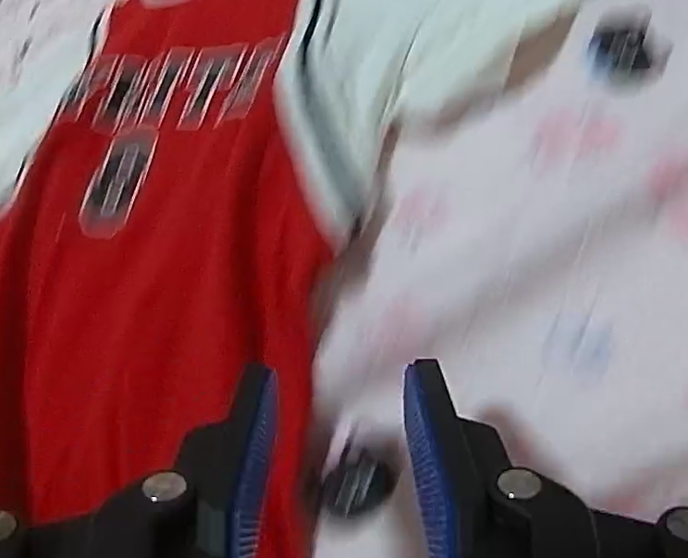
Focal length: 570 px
Input: depth from camera for the surface at x=162, y=316
Roughly is fine.
Output: About 8 inches from the camera.
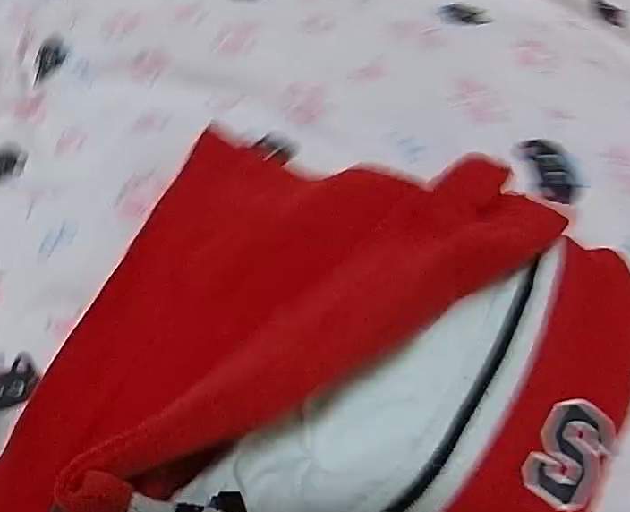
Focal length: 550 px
Input: depth from camera for the surface at x=417, y=54
Roughly is fine.
Output: About 11 inches from the camera.
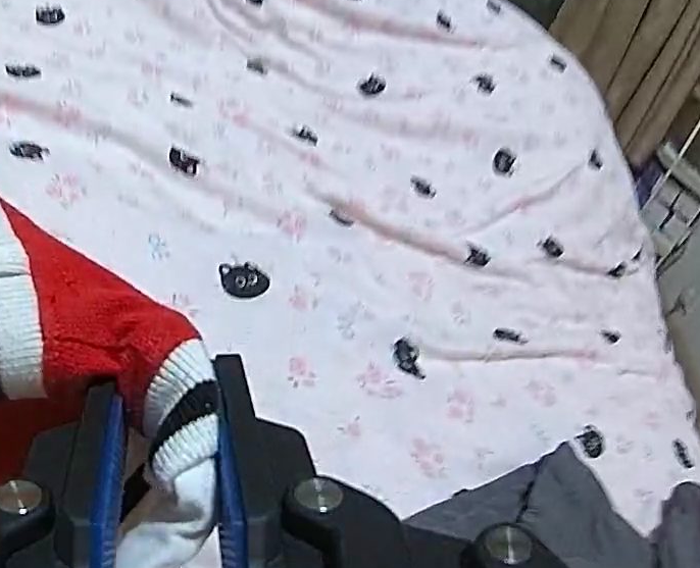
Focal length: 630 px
Input: depth from camera for the surface at x=550, y=349
Roughly is fine.
Output: About 21 inches from the camera.
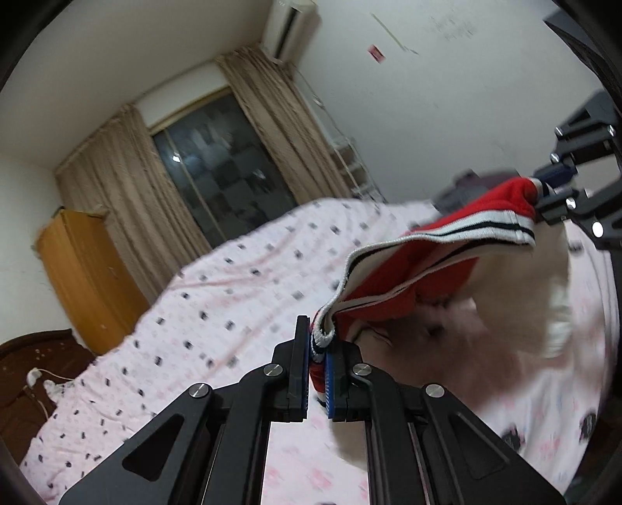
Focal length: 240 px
Input: depth from camera for the surface at x=341, y=180
Roughly is fine.
Output: About 83 inches from the camera.
